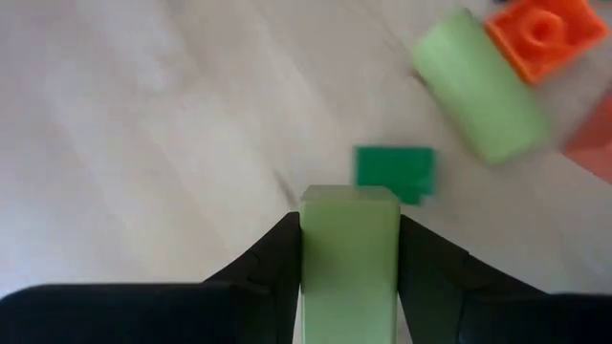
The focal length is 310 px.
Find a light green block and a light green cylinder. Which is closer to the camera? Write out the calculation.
Light green block: pixel (349, 216), depth ≈ 8.8 cm
Light green cylinder: pixel (481, 92), depth ≈ 12.3 cm
Comparison: 8.8 < 12.3
Closer: light green block
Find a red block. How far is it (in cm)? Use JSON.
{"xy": [589, 144], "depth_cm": 13.0}
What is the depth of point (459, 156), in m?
0.148
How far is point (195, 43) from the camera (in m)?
0.175
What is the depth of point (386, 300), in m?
0.090
